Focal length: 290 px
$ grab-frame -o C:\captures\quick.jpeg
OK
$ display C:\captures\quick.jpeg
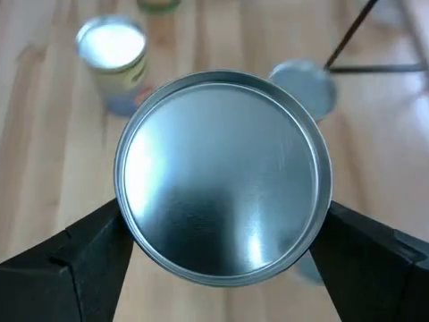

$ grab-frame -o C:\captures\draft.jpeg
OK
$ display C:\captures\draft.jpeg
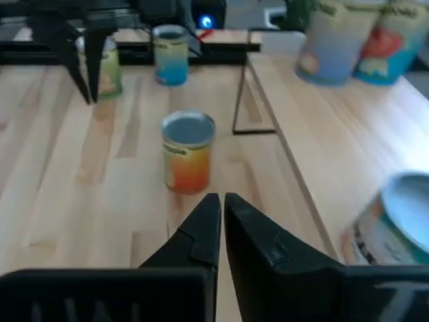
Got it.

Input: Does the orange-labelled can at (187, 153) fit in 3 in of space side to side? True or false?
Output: true
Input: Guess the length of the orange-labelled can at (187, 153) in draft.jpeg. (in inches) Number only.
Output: 4.3
